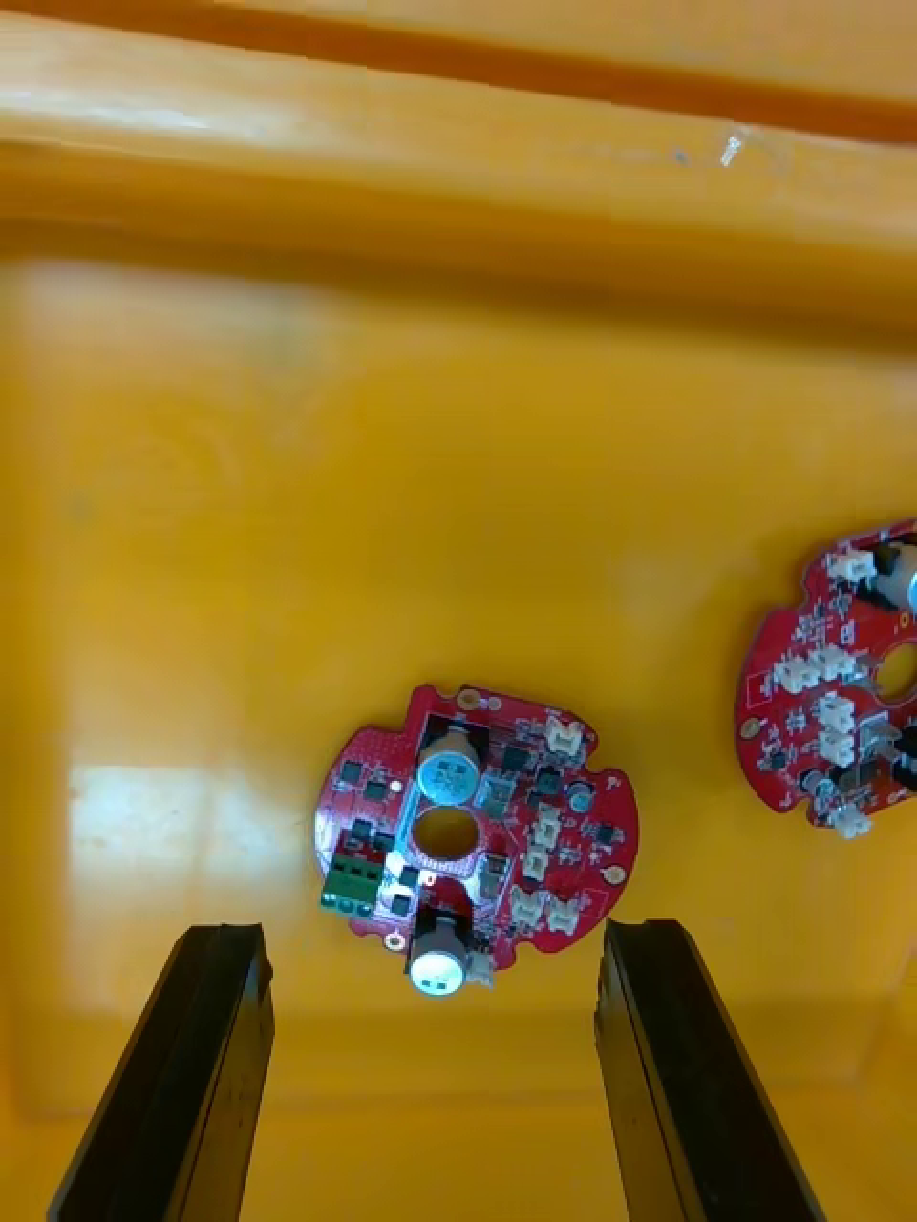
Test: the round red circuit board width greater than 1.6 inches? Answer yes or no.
Yes.
